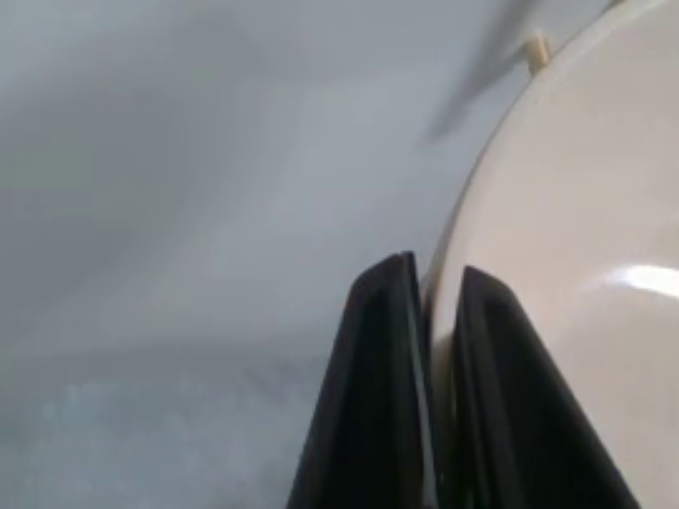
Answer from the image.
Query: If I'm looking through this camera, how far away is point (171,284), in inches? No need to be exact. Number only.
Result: 20
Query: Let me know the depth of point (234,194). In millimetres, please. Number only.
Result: 398
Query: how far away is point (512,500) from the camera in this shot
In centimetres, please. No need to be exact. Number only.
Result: 7
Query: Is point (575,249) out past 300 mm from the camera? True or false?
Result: False.
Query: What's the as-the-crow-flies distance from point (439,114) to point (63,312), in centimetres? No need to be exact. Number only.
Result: 28
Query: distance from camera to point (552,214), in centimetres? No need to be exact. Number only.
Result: 15
